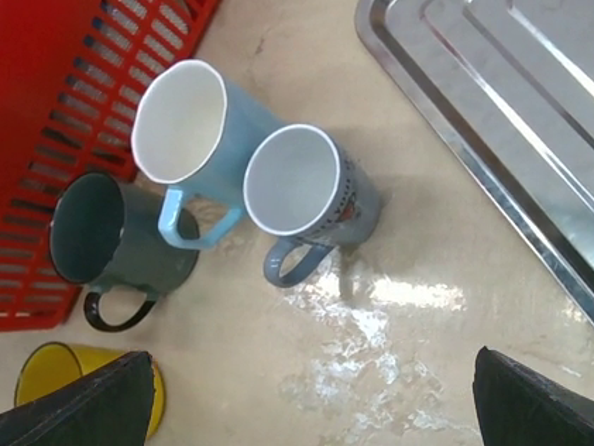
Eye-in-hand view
In the photo, does the blue-grey ceramic cup located at (x=199, y=129) appear to the left of the hand?
Answer: yes
What is the separation between the fingertips and the dark green mug located at (x=133, y=256)? In inches, please. Just the number.
Answer: 11.9
am i left of the basket located at (x=4, y=65)
Answer: no
How far ahead of the fingertips, in the direction they point, is the blue-grey ceramic cup located at (x=199, y=129)? In inches, please. Just the number.
Answer: 10.4
which way to nudge the arm for the yellow mug located at (x=55, y=364), left or right
Answer: left
How much reach is still needed along the approach axis to get level with the yellow mug located at (x=55, y=364)? In inches, please. Just the number.
Answer: 6.0
